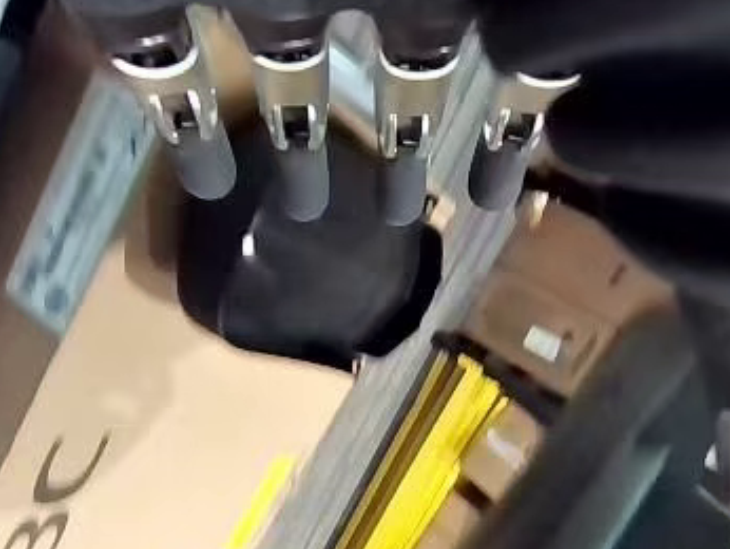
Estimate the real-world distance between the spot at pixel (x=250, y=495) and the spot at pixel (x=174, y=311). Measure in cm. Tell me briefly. Just about 24.7 cm.
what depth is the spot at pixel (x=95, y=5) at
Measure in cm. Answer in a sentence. It's roughly 8.7 cm from the lens.
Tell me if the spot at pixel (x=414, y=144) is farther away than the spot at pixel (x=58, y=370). No.
